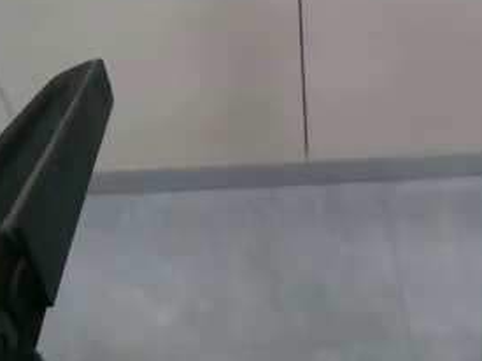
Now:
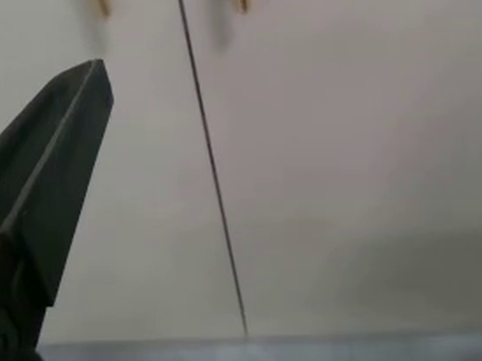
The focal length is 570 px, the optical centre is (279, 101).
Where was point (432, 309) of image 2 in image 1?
[444, 131]
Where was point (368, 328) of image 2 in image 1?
[396, 152]
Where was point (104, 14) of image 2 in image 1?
out of view
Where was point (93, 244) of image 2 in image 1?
[209, 59]
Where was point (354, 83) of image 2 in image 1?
out of view
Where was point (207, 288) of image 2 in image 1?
[283, 105]
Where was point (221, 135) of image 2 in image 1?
out of view
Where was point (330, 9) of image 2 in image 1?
out of view
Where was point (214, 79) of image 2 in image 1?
out of view
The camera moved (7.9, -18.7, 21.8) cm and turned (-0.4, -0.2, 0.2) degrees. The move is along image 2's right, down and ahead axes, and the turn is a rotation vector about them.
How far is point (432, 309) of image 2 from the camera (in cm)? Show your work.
Same point in image 1: (444, 131)
Lens distortion: small
Without the rotation = (444, 131) rotated by (0.4, 0.2, -0.2) degrees = (446, 126)
Parallax in y = 126 - 309 = -183 px
Pixels from centre = 126 - 101 = 25 px
Depth = (focal length * move down - pixels from centre * move ahead) / parallax = (570 * (-18.7) - 25 * 21.8) / (-183) = (-10659 - 545) / (-183) = -11204 / (-183) = 61.2 cm
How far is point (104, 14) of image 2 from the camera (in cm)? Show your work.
Same point in image 1: out of view, so can't triangulate
Depth ≈ 33.5 cm
